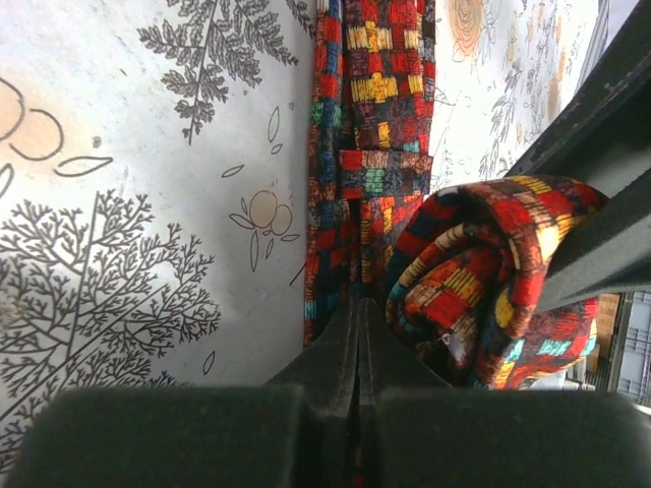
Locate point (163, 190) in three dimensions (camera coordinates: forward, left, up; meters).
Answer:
(0.094, 0.033, 0.011)

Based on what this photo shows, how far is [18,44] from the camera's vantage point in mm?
72

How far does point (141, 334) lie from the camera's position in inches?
3.72

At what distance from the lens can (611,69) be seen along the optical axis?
0.086 meters

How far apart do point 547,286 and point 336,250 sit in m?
0.066

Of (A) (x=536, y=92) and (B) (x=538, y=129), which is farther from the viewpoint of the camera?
(B) (x=538, y=129)

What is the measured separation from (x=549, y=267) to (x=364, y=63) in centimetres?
8.2

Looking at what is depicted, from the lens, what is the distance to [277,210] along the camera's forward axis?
12.1 cm

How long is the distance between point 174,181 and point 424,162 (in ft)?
0.291

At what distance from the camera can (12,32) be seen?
71mm

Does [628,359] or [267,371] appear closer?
[267,371]

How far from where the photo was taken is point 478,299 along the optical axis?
0.284ft

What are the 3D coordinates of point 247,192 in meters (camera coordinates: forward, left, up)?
(0.112, 0.019, 0.013)

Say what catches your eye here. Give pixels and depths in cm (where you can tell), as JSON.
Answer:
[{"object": "roll", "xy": [483, 275], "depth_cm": 8.6}, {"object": "tie", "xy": [371, 92]}]

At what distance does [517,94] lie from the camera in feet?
0.927

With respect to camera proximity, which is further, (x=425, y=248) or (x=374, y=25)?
(x=374, y=25)

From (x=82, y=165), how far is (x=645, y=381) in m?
3.731

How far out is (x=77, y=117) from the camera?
0.079m
